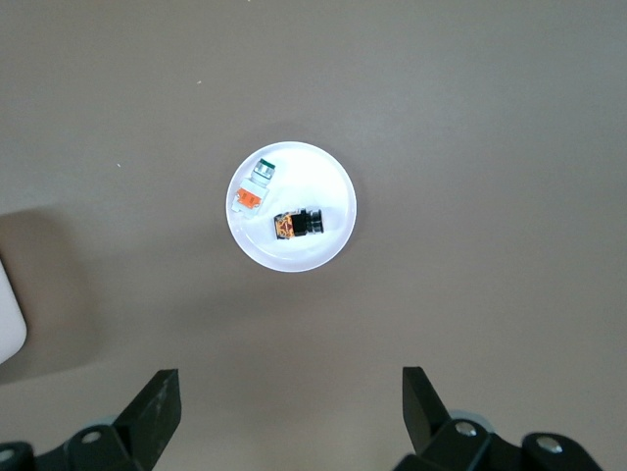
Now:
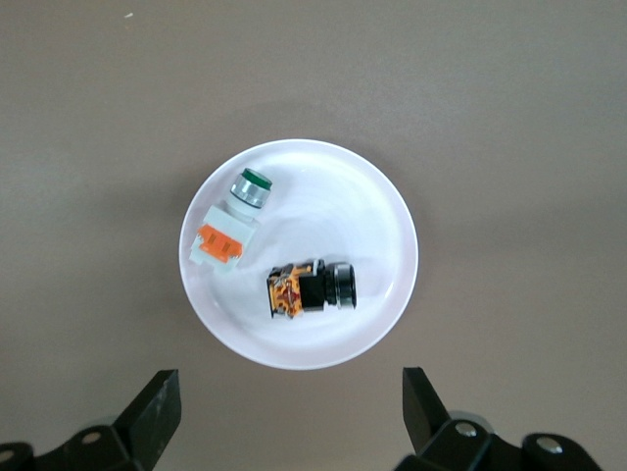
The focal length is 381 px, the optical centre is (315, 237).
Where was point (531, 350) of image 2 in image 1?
[430, 261]
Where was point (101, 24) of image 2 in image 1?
[185, 86]
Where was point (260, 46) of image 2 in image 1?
[267, 94]
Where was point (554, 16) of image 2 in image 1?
[420, 73]
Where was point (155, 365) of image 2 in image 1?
[210, 277]
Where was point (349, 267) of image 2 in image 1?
[318, 210]
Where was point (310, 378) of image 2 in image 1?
[300, 282]
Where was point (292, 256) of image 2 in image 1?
[288, 208]
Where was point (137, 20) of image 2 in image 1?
[202, 84]
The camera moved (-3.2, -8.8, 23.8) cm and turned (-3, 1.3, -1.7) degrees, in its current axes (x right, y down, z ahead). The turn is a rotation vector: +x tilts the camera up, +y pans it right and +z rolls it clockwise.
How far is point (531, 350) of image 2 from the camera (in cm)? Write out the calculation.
In image 1: (430, 261)
Lens distortion: small
Without the rotation = (430, 261) rotated by (3, -1.3, 1.7) degrees = (420, 244)
Shift in x = 420 - 531 = -111 px
Pixels from centre = 420 - 315 = 105 px
Depth = (focal length * move right - pixels from centre * move ahead) / shift = (381 * (-3.2) - 105 * 23.8) / (-111) = (-1219.2 - 2499) / (-111) = -3718.2 / (-111) = 33.5 cm
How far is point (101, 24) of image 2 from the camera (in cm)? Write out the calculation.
In image 1: (185, 86)
Lens distortion: small
Without the rotation = (185, 86) rotated by (3, -1.3, 1.7) degrees = (177, 57)
Shift in x = 177 - 101 = 76 px
Pixels from centre = 177 - 315 = -138 px
Depth = (focal length * move right - pixels from centre * move ahead) / shift = (381 * (-3.2) - (-138) * 23.8) / 76 = (-1219.2 - (-3284.4)) / 76 = 2065.2 / 76 = 27.2 cm
